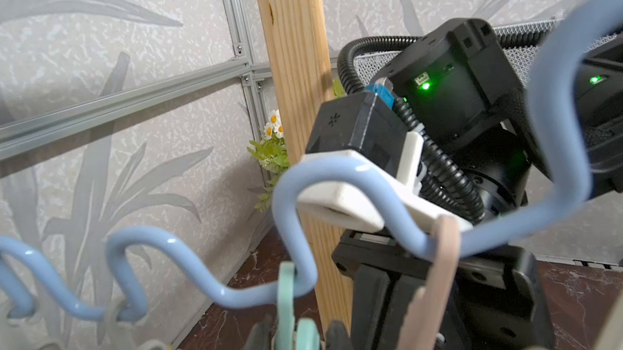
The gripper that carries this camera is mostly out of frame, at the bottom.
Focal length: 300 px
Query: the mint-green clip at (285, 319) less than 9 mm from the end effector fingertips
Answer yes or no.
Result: No.
